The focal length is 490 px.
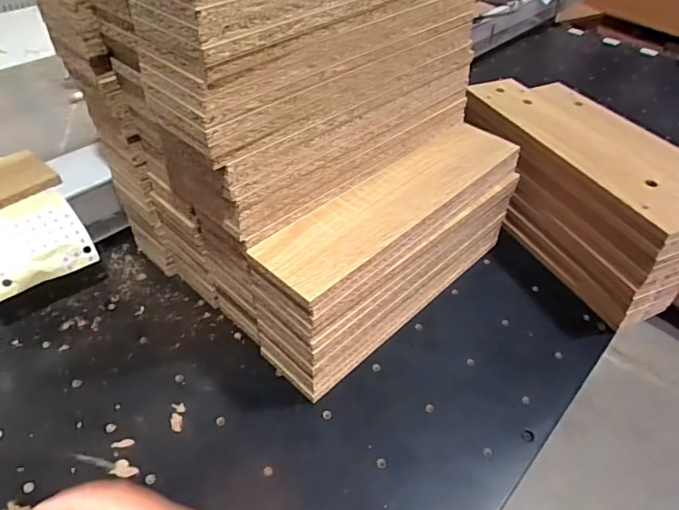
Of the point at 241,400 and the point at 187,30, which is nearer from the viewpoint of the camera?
the point at 187,30

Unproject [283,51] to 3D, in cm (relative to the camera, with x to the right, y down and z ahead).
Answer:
(-4.5, -16.3, 39.1)

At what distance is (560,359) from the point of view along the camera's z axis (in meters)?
0.579

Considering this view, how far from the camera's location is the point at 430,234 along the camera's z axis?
54.5 cm

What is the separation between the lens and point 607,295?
591mm

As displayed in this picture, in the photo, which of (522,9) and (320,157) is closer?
(320,157)

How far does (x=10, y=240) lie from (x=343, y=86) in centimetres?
41.4

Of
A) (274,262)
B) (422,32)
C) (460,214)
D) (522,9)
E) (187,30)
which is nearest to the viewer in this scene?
(187,30)

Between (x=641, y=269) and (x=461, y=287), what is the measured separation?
206 millimetres

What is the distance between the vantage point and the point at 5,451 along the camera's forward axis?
483 millimetres

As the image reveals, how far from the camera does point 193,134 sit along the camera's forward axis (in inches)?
15.38

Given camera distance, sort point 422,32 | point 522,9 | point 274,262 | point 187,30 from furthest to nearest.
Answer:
point 522,9 > point 422,32 > point 274,262 > point 187,30

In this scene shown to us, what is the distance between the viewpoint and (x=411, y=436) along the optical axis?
0.506 m

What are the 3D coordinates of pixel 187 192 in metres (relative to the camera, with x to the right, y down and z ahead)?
(-0.157, -0.064, 0.506)

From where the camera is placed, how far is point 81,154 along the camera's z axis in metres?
0.663

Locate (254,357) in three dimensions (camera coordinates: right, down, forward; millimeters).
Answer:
(-100, 120, 573)

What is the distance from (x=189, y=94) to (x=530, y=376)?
1.510 ft

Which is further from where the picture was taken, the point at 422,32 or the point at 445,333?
the point at 445,333

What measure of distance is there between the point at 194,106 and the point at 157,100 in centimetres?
5.7

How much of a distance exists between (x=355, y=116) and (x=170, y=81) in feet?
0.615

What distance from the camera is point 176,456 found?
0.485 m

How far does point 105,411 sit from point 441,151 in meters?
0.484

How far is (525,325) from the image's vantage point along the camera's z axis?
0.612 meters
